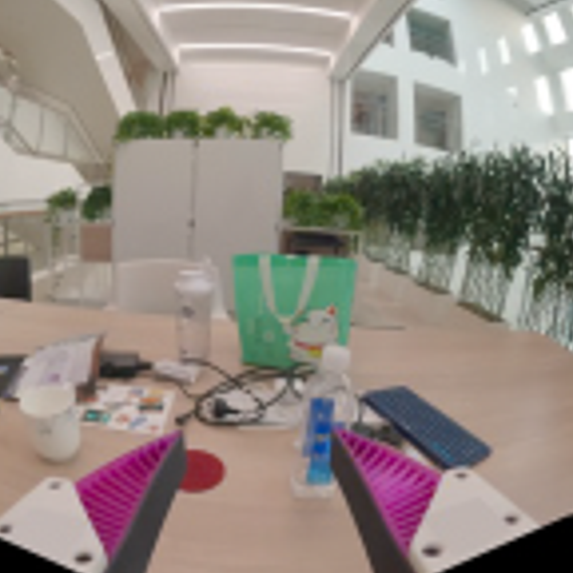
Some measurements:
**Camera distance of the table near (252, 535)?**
32.8 centimetres.

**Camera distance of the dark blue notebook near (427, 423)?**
58.1 centimetres.

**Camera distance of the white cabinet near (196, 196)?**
291.3 centimetres.

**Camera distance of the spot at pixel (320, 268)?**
73.8 centimetres.

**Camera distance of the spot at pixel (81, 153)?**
504.0 centimetres.

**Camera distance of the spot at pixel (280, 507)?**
37.9 centimetres.

